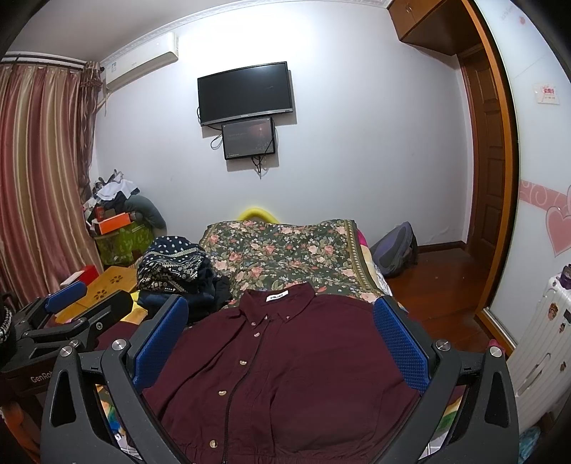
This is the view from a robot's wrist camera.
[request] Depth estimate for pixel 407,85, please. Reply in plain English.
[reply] 1.31m.
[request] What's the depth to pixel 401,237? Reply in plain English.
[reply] 1.48m from the camera.
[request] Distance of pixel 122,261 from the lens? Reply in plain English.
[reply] Maybe 1.51m.
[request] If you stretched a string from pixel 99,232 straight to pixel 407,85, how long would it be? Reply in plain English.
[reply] About 2.86m apart.
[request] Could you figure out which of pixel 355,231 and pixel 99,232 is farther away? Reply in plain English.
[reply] Looks like pixel 99,232.
